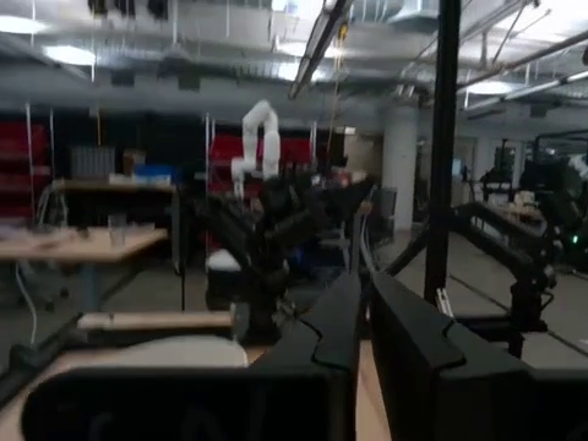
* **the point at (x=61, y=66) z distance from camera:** 16.2 feet
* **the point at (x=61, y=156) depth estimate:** 16.1 feet
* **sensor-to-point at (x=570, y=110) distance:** 15.4 feet
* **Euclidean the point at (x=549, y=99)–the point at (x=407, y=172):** 6.6 feet
